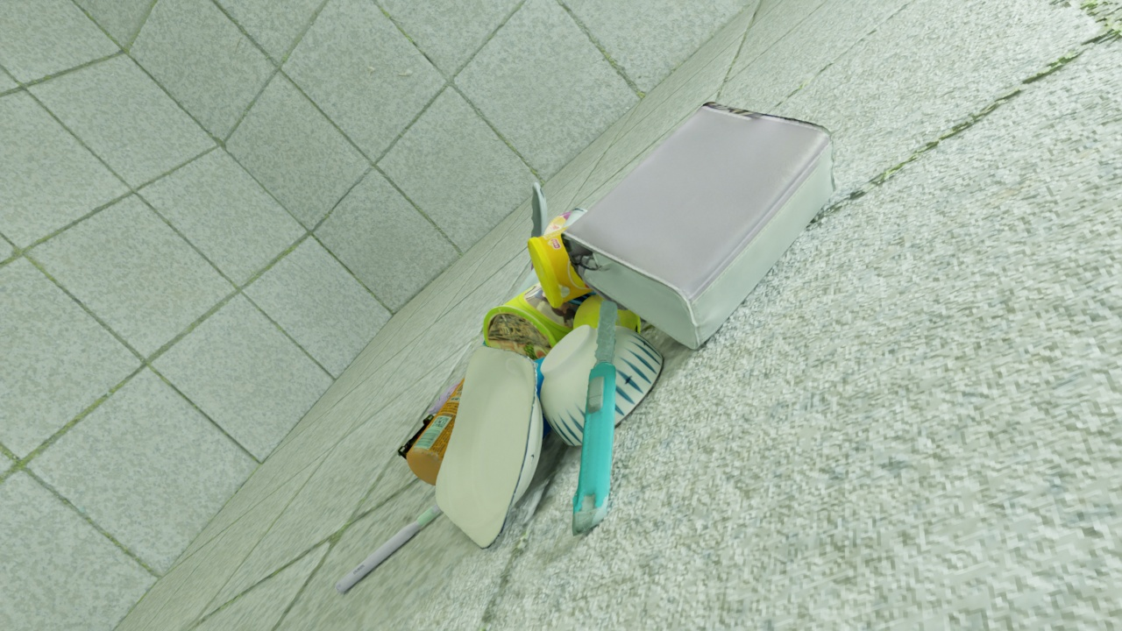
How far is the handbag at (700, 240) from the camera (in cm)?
68.9
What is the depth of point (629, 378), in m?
0.673
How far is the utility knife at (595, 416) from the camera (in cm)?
62.0
